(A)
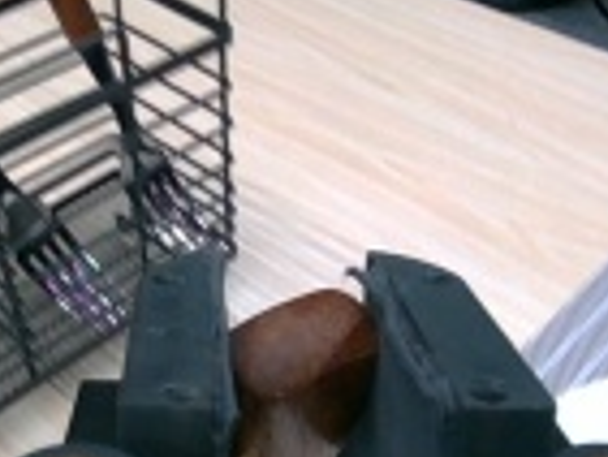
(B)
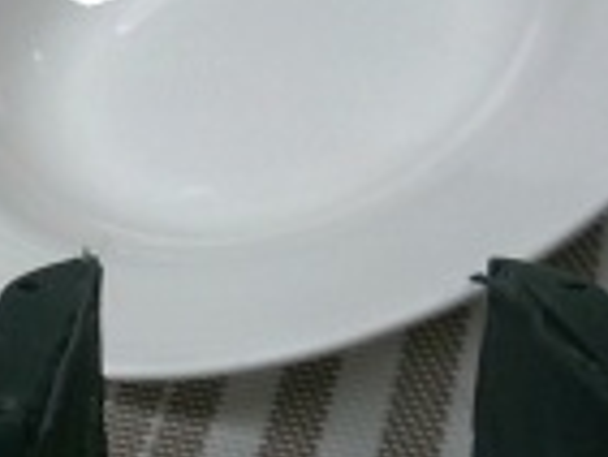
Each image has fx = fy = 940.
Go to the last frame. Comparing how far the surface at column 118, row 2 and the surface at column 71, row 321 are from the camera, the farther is the surface at column 118, row 2.
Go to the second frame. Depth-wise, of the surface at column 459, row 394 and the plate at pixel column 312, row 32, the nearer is the surface at column 459, row 394.
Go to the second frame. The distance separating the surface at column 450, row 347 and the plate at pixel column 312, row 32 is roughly 9.6 centimetres.
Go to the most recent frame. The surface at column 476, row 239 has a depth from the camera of 16.0 centimetres.
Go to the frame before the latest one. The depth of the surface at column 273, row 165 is 48.1 centimetres.
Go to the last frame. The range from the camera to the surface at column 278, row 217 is 20.7 centimetres.
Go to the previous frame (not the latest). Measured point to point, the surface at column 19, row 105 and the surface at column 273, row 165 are 15.9 centimetres apart.
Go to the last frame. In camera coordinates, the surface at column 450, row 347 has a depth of 18.8 centimetres.
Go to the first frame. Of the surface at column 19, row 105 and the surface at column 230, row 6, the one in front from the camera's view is the surface at column 19, row 105.
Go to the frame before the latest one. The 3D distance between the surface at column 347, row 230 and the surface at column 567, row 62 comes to 20.1 centimetres.
